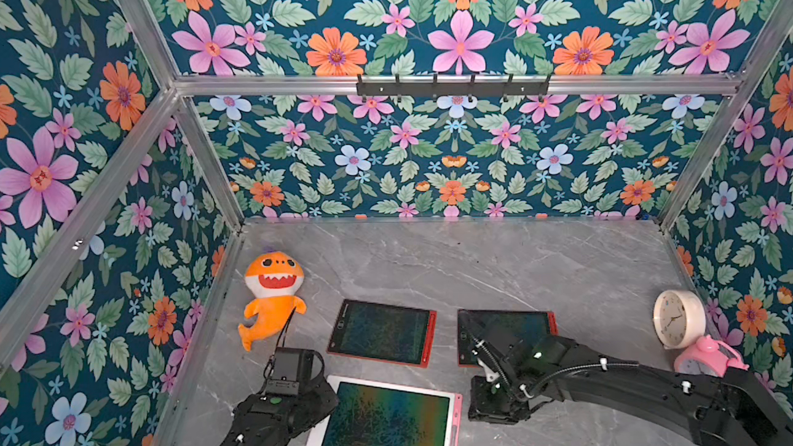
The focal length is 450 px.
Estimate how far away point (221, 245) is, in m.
1.22
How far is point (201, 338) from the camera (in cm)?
106.2
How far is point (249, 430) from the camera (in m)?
0.57
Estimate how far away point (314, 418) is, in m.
0.77
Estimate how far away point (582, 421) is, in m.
0.89
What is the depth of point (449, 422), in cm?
88.2
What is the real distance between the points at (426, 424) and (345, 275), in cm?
42.2
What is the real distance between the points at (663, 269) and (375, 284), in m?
0.72
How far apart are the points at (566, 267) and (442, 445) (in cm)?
53.9
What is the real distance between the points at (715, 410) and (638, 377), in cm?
8.0
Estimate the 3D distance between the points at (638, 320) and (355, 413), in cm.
66.2
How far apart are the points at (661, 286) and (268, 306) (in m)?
0.93
